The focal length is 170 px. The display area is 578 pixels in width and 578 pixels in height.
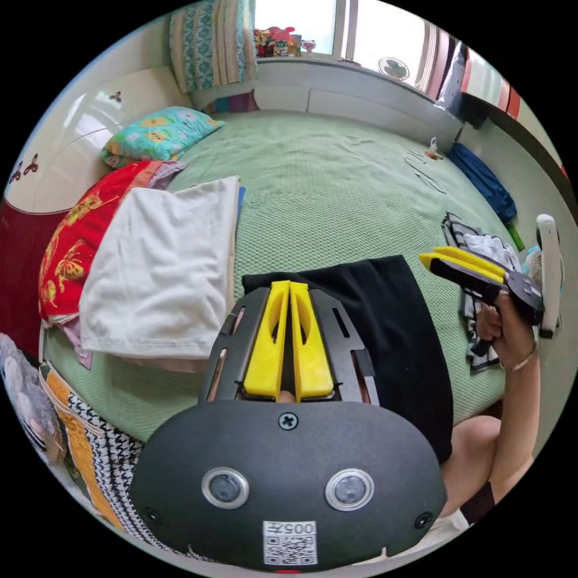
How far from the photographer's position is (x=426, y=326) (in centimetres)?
25.7

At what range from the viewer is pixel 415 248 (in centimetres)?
33.1

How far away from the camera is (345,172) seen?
16.98 inches

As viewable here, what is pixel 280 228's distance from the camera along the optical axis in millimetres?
320

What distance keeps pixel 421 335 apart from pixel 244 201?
1.565 ft

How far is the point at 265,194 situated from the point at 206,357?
1.218ft

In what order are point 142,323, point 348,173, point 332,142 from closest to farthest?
point 142,323, point 348,173, point 332,142

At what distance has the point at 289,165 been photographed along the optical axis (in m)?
0.433

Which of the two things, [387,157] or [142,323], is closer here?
[142,323]

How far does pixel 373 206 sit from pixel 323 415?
1.506 ft

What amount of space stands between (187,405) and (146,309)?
0.163 metres

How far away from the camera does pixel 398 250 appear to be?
0.324 meters

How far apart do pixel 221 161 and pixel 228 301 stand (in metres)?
0.560

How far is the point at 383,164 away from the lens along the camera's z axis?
509 mm

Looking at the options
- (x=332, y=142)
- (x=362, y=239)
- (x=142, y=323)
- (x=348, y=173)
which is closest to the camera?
(x=142, y=323)

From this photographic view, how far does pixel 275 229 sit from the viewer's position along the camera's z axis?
318mm

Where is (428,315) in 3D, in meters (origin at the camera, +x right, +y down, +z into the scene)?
(0.271, 0.046, 0.265)

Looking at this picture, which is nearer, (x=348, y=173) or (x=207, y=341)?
(x=207, y=341)

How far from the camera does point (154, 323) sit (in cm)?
16.9

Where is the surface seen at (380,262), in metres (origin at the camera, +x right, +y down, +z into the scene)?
(0.174, -0.057, 0.302)

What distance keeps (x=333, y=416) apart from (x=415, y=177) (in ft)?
2.796

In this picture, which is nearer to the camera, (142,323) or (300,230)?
(142,323)

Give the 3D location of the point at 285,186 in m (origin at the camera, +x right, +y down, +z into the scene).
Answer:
(-0.016, -0.264, 0.381)
